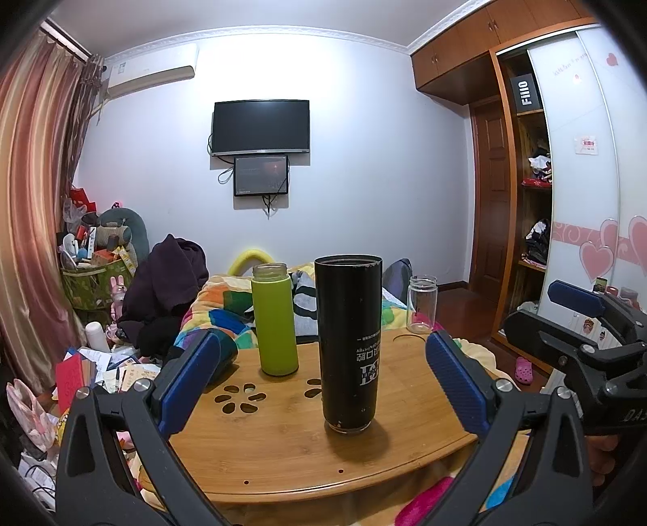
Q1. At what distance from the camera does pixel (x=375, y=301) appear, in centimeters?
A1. 21.4 centimeters or so.

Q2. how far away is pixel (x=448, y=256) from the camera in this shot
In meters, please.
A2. Looks like 2.313 meters.

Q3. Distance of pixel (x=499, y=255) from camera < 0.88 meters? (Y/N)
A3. N

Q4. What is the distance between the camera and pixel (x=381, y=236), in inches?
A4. Close to 81.6 inches.

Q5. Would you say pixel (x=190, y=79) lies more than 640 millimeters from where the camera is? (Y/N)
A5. Y

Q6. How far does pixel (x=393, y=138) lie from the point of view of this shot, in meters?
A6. I'd estimate 1.909 meters.

